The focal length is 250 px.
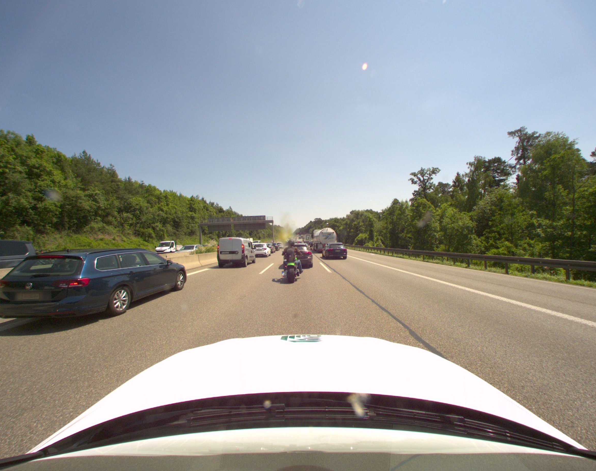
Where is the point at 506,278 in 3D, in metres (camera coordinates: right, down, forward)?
(8.05, 1.66, 9.59)

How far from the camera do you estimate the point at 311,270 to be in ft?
43.5

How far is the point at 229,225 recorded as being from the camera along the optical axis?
2878 inches

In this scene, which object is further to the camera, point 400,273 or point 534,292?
point 400,273

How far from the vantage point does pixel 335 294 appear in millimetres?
6950

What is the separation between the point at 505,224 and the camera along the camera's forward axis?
25140 millimetres

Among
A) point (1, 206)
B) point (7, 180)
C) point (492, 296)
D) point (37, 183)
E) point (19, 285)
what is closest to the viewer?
point (19, 285)

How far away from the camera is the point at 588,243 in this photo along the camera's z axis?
63.9ft

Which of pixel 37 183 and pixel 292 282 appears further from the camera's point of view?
pixel 37 183

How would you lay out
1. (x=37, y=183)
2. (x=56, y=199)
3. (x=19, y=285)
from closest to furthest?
(x=19, y=285), (x=37, y=183), (x=56, y=199)

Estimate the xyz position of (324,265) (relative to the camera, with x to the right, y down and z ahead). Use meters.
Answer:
(1.71, 1.93, 16.05)

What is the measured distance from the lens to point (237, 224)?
72.0 metres

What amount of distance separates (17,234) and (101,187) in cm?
1862

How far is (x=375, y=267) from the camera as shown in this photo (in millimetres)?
14387

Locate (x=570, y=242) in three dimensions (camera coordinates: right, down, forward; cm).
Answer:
(2230, 57, 2037)

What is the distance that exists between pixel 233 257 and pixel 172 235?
63.4m

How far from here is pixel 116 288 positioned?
5342 mm

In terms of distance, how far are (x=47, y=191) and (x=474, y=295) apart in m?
50.4

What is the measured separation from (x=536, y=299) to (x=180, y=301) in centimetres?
914

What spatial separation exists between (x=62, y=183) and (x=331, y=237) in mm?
42427

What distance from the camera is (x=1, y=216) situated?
30304 millimetres

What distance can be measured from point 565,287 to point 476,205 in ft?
132

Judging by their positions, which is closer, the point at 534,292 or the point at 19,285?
the point at 19,285
